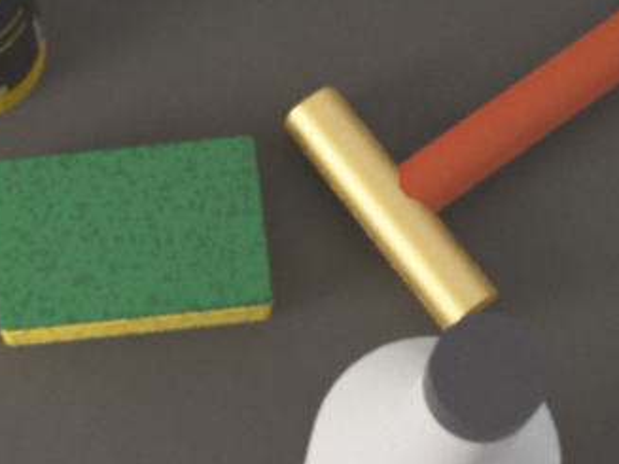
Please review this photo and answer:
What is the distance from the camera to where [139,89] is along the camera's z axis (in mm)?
806

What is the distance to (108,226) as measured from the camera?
0.757 metres

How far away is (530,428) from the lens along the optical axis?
21.53 inches

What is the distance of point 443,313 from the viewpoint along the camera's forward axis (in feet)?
2.501

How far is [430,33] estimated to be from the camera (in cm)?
82.1

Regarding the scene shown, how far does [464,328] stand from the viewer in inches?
18.48

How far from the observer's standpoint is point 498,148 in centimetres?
78.2

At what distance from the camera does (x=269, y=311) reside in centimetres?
77.0
